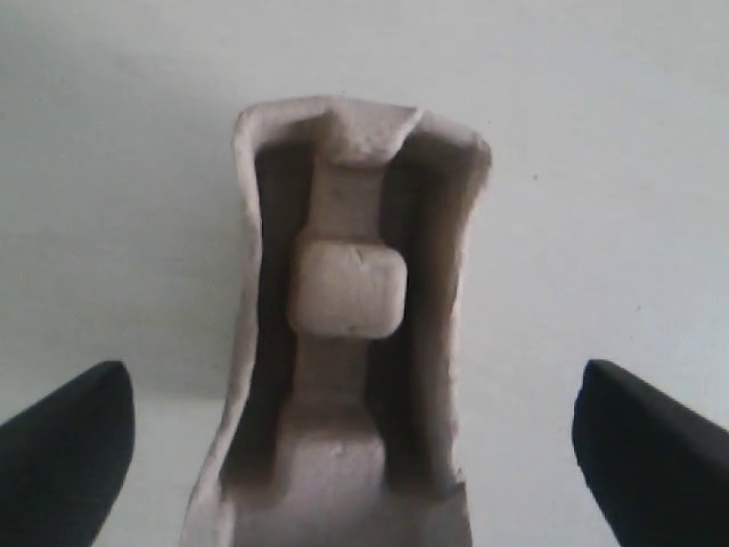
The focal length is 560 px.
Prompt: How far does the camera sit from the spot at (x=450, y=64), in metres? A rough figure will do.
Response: 0.19 metres.

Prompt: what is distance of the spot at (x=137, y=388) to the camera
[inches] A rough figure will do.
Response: 7 inches.

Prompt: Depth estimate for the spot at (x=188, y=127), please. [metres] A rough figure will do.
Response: 0.17 metres.

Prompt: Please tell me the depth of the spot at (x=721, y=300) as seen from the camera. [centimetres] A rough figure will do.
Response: 21 centimetres.

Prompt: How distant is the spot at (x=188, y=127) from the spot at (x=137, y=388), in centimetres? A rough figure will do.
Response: 8 centimetres.

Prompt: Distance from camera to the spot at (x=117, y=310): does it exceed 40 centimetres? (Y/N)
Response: N.

